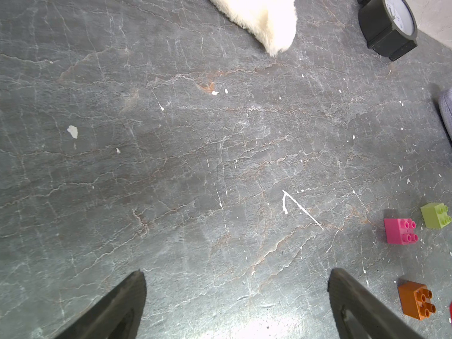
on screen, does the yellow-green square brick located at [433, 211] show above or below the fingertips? In the photo, the yellow-green square brick located at [433, 211] is above the fingertips.
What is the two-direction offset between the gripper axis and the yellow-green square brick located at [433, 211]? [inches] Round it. To line the gripper up with the yellow-green square brick located at [433, 211] in its own frame, it should move 12 inches to the right and 4 inches down.
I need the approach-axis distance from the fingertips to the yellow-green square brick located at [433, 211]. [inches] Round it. The yellow-green square brick located at [433, 211] is 8 inches ahead.
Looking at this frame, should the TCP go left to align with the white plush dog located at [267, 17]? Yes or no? no
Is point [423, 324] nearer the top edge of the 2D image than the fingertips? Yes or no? No.
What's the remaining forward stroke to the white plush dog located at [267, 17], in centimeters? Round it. That'd be 20 centimeters.
